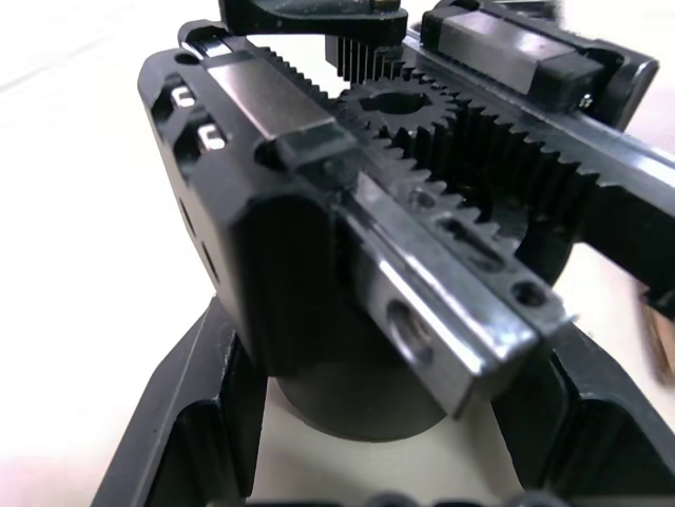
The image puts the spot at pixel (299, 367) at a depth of 65mm.
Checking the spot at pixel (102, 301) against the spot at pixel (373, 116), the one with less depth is the spot at pixel (373, 116).
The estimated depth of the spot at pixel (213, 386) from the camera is 60mm.
